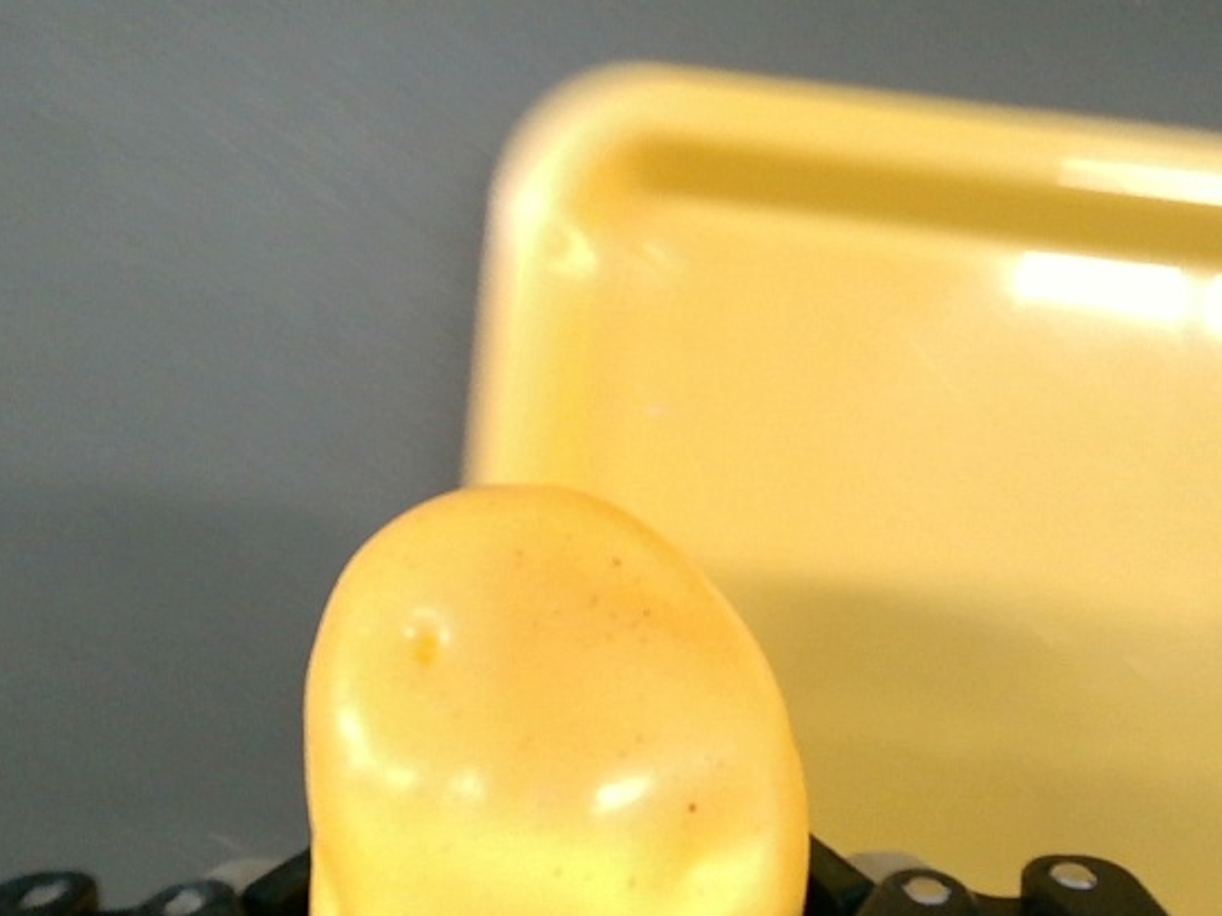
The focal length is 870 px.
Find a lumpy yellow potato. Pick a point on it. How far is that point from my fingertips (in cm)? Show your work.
Where the fingertips would meet: at (584, 828), depth ≈ 16.4 cm
Lumpy yellow potato: at (555, 760), depth ≈ 9.5 cm
Ahead = object depth - fingertip depth = 9.5 - 16.4 = -6.9 cm
Right of the fingertips ≈ 0.1 cm
Down from the fingertips ≈ -3.4 cm
Total distance = √(ahead² + right² + down²) = √((-6.9)² + 0.1² + (-3.4)²) = 7.7 cm
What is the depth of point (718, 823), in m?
0.099
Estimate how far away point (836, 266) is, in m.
0.240
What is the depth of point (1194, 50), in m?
0.233
